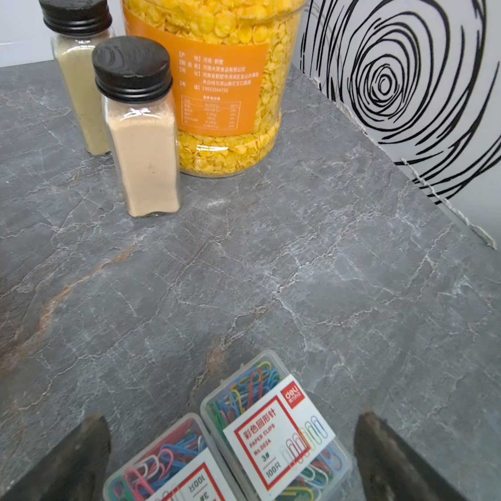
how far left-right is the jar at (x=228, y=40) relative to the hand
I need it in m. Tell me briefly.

0.004 metres to the left, more or less.

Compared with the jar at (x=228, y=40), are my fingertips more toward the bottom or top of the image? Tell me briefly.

The fingertips are nearer the bottom of the image than the jar at (x=228, y=40).

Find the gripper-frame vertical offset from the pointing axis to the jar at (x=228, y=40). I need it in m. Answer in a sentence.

The jar at (x=228, y=40) is 0.120 metres up.

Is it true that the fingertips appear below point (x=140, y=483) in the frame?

No.

